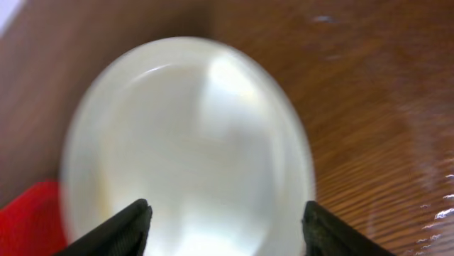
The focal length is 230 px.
After going 15cm forward, am I still short of the plate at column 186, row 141? True or false? -> false
Gripper aimed at the plate, within 2cm? True or false? -> false
